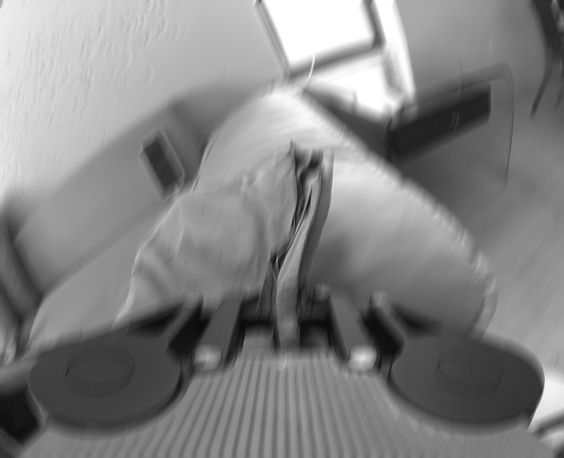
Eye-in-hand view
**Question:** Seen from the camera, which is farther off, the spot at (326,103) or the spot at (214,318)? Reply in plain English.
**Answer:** For the spot at (326,103) versus the spot at (214,318), the deeper object is the spot at (326,103).

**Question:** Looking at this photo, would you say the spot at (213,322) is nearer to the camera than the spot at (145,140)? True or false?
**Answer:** True

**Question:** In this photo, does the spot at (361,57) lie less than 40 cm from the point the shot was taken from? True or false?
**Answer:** False

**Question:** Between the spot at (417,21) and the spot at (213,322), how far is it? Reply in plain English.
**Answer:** The actual distance between the spot at (213,322) and the spot at (417,21) is close to 131.0 cm.

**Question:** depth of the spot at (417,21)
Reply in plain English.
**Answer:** Along the camera's viewing axis, the spot at (417,21) is 78.0 cm out.

